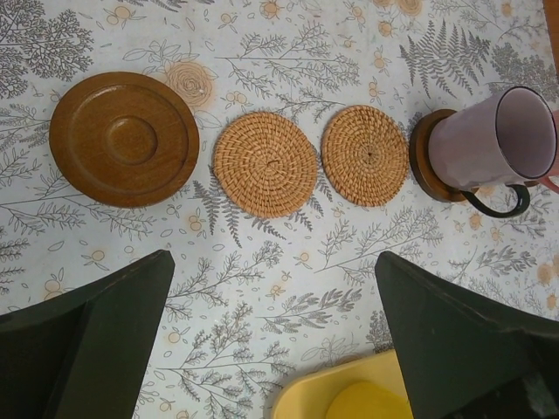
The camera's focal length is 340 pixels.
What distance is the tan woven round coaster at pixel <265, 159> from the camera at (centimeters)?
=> 31 centimeters.
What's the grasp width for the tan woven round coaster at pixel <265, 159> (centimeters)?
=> 10 centimeters.
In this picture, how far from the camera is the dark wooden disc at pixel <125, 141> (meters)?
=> 0.27 meters.
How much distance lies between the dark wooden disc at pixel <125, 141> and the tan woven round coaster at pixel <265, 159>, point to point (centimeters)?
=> 12 centimeters.
